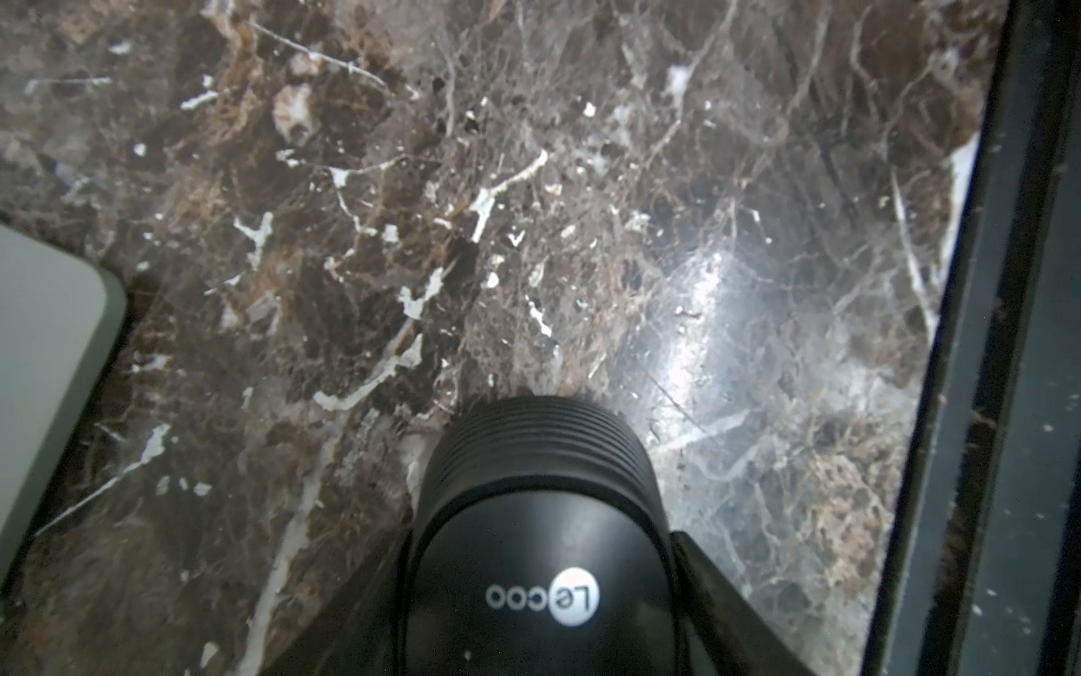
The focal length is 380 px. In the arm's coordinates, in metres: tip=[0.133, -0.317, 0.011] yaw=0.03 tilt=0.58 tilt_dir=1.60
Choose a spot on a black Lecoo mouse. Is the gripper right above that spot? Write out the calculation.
Black Lecoo mouse: pixel (539, 528)
Where the gripper would land: (536, 551)
Gap right in the picture ≈ 0.000 m
Gap up in the picture ≈ 0.014 m
Picture right, in the arm's axes = (cos(yaw), sin(yaw)) = (cos(0.03), sin(0.03)) = (1.000, 0.030)
Picture up, in the arm's axes = (-sin(yaw), cos(yaw)) = (-0.030, 1.000)
Move = gap right · picture right + gap up · picture up = 0.000 · (1.000, 0.030) + 0.014 · (-0.030, 1.000) = (0.000, 0.014) m
Target = tip + move = (0.133, -0.317) + (0.000, 0.014) = (0.133, -0.303) m
Distance to move = √(0.000² + 0.014²) = 0.014 m
Lined up (within 0.02 m)? 0.014 < 0.02, so yes
